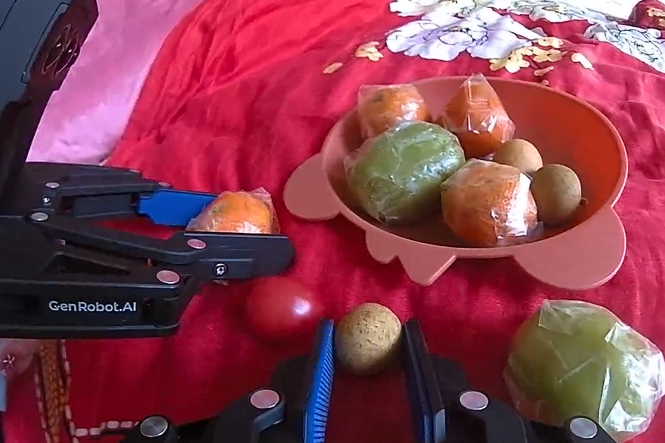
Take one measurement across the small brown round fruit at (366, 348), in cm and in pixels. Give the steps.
Real size ≈ 2.4 cm
Opposite edges: (365, 375), (370, 302)
Size in the image = sqrt((370 - 365)^2 + (375 - 302)^2) = 73 px
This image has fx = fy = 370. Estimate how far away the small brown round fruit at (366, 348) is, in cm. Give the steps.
Distance from the camera = focal length * real size / size in the image = 370 * 2.4 / 73 = 12.2 cm
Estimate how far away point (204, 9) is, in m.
0.311
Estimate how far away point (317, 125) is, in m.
0.221
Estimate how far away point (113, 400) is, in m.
0.124
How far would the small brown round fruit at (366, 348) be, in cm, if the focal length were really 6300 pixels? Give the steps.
Distance from the camera = focal length * real size / size in the image = 6300 * 2.4 / 73 = 207.1 cm
